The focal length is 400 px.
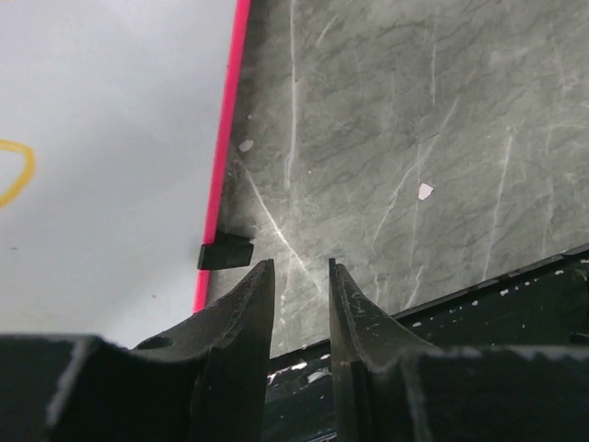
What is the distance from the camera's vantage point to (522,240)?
0.24 m

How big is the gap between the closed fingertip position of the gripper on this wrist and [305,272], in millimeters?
96

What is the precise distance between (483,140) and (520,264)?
0.288 ft

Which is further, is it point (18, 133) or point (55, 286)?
point (55, 286)

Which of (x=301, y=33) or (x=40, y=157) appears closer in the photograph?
(x=40, y=157)

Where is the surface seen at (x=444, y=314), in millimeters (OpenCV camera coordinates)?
(100, 62, 256)

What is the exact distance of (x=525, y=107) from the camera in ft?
0.71

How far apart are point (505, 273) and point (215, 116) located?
20.3 centimetres

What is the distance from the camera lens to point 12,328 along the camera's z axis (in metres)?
0.17

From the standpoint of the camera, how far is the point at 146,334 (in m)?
0.21

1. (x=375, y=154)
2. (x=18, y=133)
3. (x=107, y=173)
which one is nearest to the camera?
(x=18, y=133)

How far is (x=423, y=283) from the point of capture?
0.819ft

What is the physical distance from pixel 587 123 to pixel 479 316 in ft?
0.44

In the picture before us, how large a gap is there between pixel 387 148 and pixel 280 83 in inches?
2.73

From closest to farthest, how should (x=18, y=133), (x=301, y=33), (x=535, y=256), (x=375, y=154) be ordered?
(x=18, y=133) → (x=301, y=33) → (x=375, y=154) → (x=535, y=256)

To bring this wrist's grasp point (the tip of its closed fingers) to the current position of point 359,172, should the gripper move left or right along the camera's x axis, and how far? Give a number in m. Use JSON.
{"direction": "right", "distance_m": 0.034}

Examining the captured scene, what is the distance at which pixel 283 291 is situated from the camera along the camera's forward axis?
0.814 ft

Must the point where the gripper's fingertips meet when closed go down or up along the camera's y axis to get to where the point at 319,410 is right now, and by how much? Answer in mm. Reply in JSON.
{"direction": "down", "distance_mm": 113}

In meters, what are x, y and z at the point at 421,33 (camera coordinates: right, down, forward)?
(0.067, -0.098, 0.205)

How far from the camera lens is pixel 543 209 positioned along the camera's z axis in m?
0.24

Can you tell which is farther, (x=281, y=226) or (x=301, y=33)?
(x=281, y=226)

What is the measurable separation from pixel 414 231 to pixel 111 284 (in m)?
0.17

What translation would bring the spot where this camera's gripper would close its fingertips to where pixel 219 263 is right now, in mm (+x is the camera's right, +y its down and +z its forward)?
(-42, 4, 61)

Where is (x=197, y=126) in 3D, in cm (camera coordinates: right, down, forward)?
(-4.3, -4.3, 18.3)

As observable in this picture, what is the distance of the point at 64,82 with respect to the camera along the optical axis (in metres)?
0.15

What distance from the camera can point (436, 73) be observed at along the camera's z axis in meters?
0.21

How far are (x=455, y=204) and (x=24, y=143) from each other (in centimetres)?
21.4
